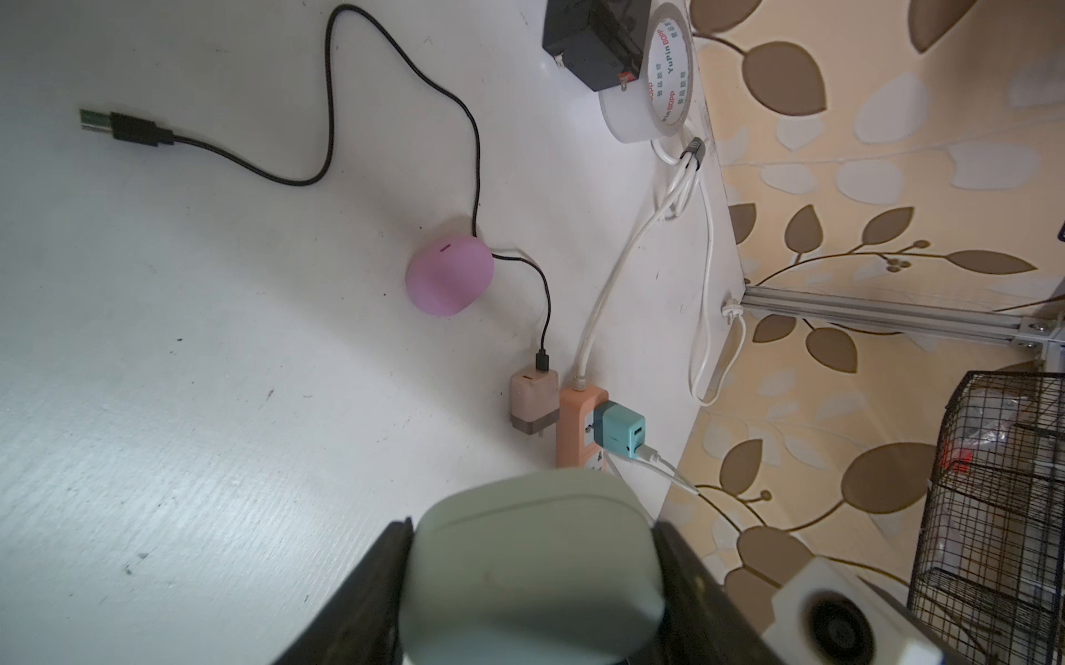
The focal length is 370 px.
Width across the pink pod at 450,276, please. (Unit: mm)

59 mm

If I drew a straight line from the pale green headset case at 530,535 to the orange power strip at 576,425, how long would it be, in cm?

29.8 cm

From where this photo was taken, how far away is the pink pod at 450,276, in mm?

232 mm

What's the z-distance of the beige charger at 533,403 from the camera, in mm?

313 mm

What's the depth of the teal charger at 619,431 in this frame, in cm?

34.9 cm

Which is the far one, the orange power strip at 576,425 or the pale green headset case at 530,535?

the orange power strip

